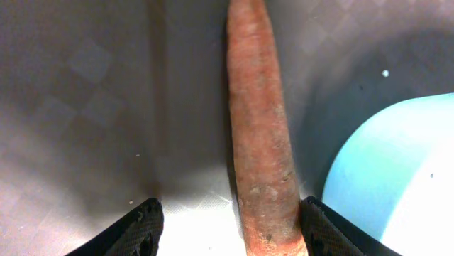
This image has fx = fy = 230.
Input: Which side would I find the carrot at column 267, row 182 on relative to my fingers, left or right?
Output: right
